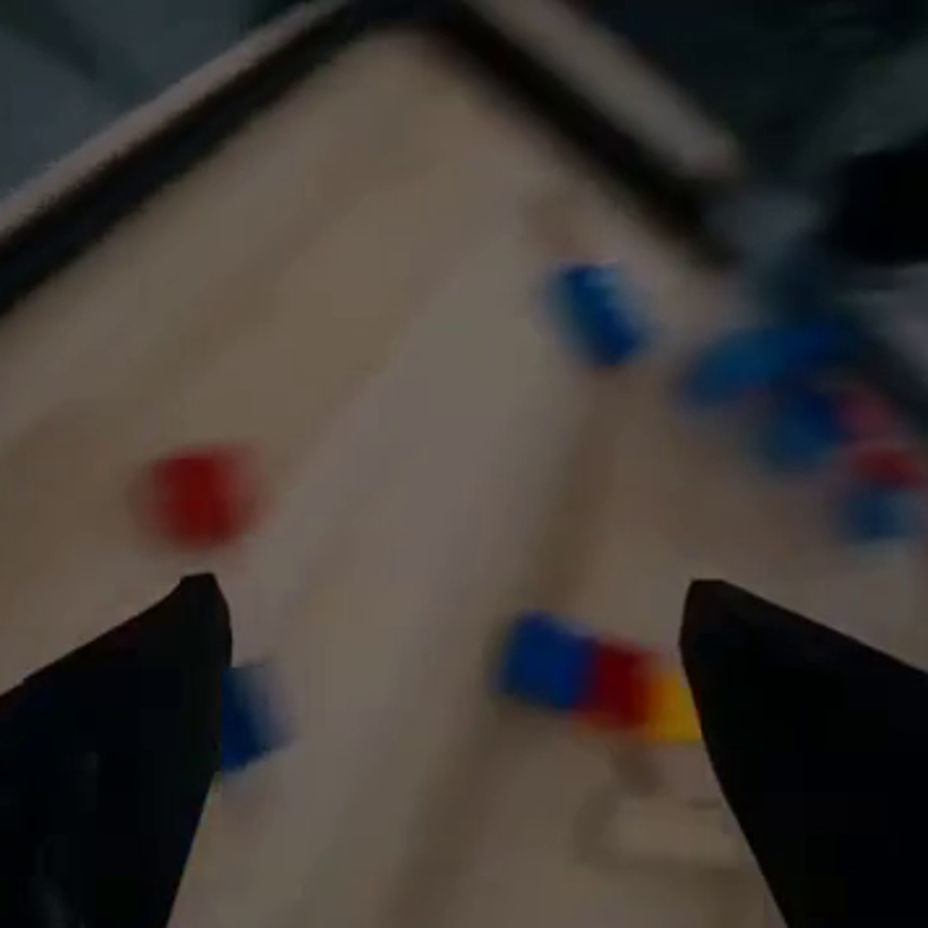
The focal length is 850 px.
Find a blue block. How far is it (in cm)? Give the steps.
Position in the image: (548, 652)
Opposite edges: (535, 701), (559, 618)
Size in pixels = sqrt((559 - 535)^2 + (701 - 618)^2) = 86 px
True size: about 3.7 cm
Depth = focal length * true size / size in pixels = 850 * 3.7 / 86 = 36.6 cm
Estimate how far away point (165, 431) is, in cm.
34.8
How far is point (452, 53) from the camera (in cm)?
60.2
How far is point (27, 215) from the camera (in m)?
0.35
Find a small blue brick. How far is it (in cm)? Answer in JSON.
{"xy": [251, 739], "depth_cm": 28.8}
